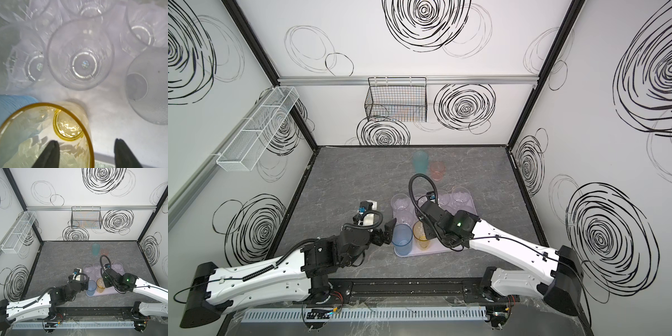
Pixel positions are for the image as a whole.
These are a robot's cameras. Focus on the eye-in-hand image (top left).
**What is the distance between the camera and the lilac tray at (158,148) (cm)? No need to be exact. Don't use digits.**
Twenty-four centimetres

**What depth would a depth sensor at the camera report for the point at (90,95) (cm)? No need to be exact. Don't use digits.**
Twenty-five centimetres

**In this picture, how far from the camera is the point at (122,149) (cm)? No need to be exact. Don't use digits.**
Eight centimetres

**Compute the depth of the point at (166,139) in camera coordinates. (Unit: cm) No need to be exact. Don't use digits.**
Twenty-four centimetres

**I'd like the distance from the camera to the point at (117,136). (Unit: cm) No need to be exact. Don't use digits.**
Twenty-four centimetres

**Let me know the depth of the point at (89,117). (Unit: cm) No need to be exact. Don't use digits.**
Twenty-five centimetres

**How far is the point at (145,145) from me, looking through this camera (cm)? No need to be exact. Don't use digits.**
Twenty-four centimetres

**what is distance of the point at (124,116) to the camera
(Unit: cm) No need to be exact. Don't use digits.**
Twenty-four centimetres

